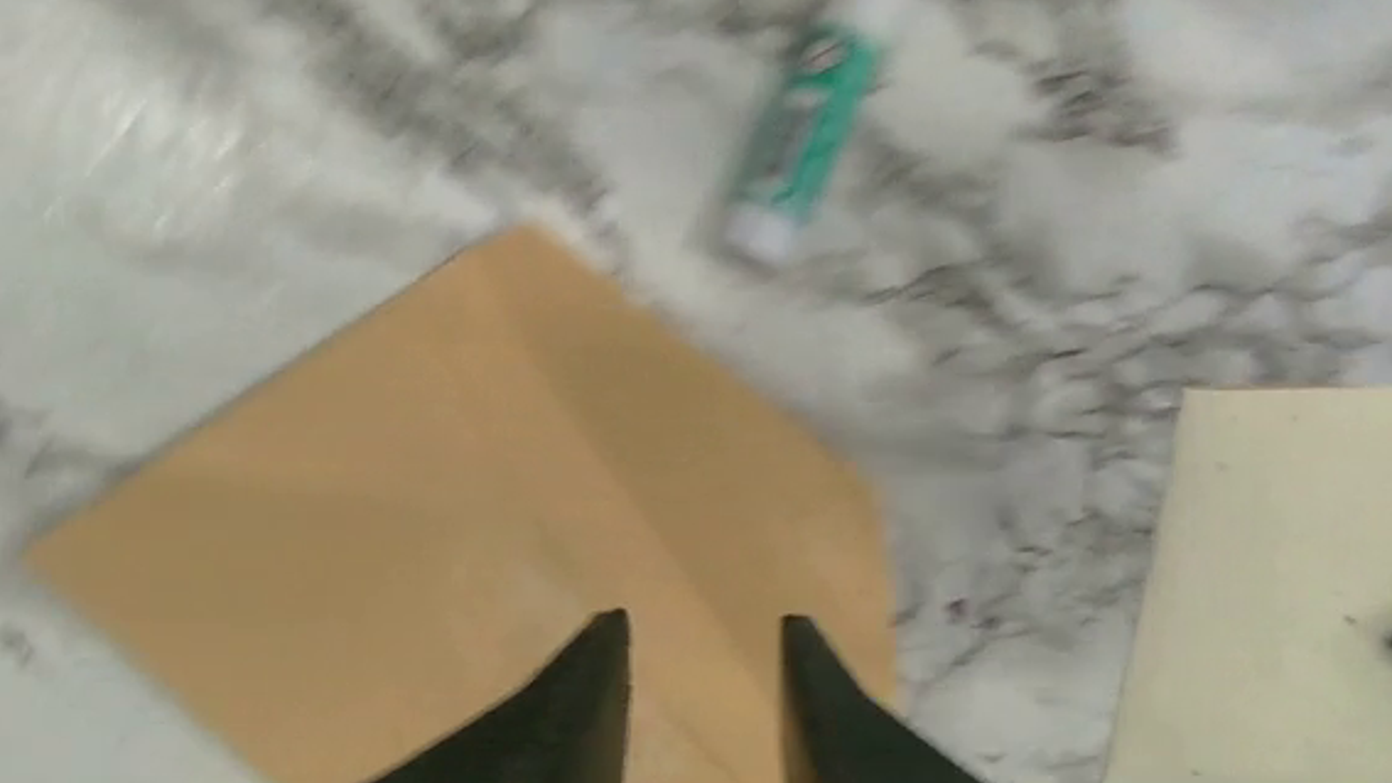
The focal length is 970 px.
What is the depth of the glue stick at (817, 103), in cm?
24.6
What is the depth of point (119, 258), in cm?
19.3
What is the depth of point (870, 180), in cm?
27.1
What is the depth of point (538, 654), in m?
0.254
